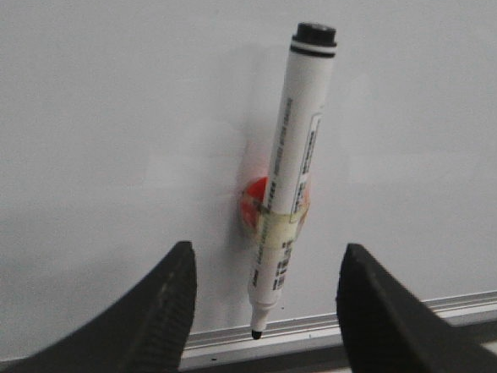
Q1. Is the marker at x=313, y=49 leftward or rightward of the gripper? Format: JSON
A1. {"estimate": "right"}

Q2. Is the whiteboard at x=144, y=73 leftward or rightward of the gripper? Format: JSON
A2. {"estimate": "left"}

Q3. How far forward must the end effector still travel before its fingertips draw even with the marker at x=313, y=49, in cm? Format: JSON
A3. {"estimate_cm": 3.9}

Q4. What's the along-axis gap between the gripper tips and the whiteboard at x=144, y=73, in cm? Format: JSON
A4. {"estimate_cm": 5.6}

